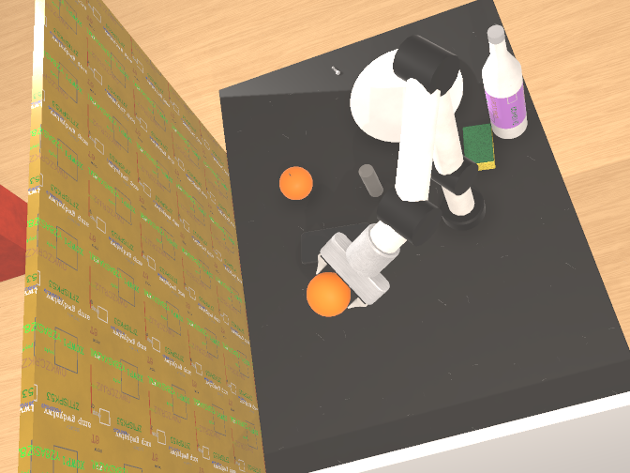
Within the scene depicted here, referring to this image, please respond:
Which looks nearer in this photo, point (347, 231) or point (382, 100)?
point (347, 231)

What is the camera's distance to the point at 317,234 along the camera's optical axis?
1566mm

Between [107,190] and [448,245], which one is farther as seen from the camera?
[448,245]

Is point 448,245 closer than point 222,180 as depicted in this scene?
Yes

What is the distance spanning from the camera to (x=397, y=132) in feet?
5.272

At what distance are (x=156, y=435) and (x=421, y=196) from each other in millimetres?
607

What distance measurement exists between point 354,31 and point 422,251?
1618mm

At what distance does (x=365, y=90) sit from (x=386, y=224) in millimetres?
654

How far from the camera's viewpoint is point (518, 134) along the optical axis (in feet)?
4.966

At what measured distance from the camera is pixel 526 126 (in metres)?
1.517

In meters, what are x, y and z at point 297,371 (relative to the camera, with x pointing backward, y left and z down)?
(-1.454, 0.035, 0.272)

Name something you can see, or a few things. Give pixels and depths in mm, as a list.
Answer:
- cylinder [370,180]: 1505 mm
- bottle [503,87]: 1366 mm
- sponge [479,145]: 1497 mm

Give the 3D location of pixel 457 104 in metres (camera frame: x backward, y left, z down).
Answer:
(-1.574, -0.316, -0.292)

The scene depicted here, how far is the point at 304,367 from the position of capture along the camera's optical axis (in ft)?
4.766

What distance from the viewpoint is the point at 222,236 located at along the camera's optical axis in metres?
1.859

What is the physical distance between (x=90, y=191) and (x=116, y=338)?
0.261m

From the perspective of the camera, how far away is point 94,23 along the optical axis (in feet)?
4.907

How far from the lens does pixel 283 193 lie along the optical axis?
62.97 inches
